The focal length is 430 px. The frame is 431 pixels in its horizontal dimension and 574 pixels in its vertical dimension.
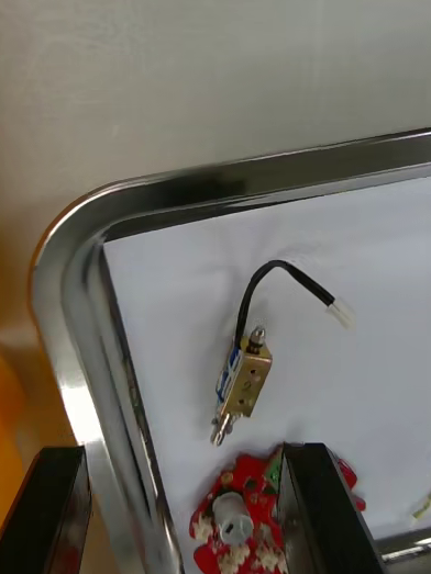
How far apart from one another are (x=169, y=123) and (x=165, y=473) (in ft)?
0.52

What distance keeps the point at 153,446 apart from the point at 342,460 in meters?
0.10

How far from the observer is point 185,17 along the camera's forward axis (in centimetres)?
13.5

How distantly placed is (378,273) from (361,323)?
2.4 centimetres

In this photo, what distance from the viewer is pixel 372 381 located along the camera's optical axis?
8.35 inches

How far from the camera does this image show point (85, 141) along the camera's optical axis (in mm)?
145

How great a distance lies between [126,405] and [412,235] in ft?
0.46

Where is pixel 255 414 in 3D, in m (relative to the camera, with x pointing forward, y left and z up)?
(0.207, -0.018, -0.059)

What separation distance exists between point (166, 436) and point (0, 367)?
0.08 metres

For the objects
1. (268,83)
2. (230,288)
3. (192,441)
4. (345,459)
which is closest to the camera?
(268,83)

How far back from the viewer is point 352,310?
0.633ft

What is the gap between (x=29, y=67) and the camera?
132 mm

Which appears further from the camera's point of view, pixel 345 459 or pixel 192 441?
pixel 345 459

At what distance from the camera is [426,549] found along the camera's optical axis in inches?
10.36

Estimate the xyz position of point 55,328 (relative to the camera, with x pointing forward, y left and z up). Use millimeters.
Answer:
(139, 52, -14)

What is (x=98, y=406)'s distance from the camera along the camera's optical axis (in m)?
0.16

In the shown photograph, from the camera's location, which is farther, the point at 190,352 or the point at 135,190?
the point at 190,352

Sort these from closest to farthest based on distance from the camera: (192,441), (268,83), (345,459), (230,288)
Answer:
(268,83) → (230,288) → (192,441) → (345,459)

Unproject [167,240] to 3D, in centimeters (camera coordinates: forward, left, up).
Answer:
(16.2, 1.8, 1.8)

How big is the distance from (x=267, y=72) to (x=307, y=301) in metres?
0.09

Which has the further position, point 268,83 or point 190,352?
point 190,352

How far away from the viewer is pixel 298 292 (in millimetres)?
184

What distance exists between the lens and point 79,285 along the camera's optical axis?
15.0 centimetres
